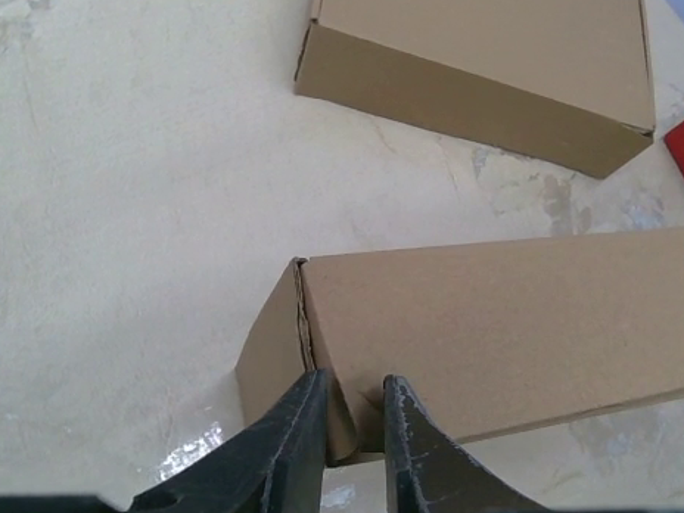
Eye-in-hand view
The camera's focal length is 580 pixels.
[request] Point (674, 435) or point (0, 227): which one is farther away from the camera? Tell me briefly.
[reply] Ranking point (674, 435) and point (0, 227) by depth, the farther comes out as point (674, 435).
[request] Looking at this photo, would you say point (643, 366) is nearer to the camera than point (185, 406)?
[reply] yep
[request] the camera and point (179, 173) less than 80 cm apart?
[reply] yep
